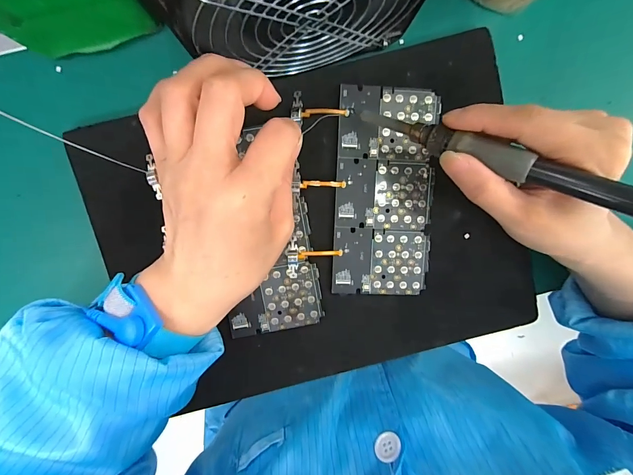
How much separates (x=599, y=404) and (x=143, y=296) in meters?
0.341

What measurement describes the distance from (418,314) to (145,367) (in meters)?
0.208

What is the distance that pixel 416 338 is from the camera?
0.280m

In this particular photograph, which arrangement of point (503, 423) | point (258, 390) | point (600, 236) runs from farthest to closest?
point (258, 390), point (503, 423), point (600, 236)

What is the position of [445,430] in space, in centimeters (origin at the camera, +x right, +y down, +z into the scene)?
(9.3, 13.9, 23.0)

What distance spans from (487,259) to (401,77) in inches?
6.72

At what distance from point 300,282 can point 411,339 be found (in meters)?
0.110

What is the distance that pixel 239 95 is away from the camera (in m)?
0.145

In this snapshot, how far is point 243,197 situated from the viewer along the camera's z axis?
14.5cm

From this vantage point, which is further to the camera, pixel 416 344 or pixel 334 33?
pixel 416 344

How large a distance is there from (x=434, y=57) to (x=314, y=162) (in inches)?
5.06

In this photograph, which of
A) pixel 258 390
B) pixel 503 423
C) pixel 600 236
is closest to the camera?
pixel 600 236

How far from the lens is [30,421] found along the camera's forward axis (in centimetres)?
17.3

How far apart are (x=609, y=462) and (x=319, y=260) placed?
0.230 meters

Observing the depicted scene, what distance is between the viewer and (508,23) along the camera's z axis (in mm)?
503

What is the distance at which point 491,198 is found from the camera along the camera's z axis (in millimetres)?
180

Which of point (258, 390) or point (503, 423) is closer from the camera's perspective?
point (503, 423)

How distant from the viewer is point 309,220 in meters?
0.263

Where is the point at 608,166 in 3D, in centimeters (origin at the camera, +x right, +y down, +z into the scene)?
(14.1, -3.4, 15.4)

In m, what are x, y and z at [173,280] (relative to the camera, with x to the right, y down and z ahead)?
(-0.082, 0.025, 0.182)

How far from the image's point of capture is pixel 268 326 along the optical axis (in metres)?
0.270

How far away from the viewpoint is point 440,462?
0.214m

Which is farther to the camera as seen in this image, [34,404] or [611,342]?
[611,342]
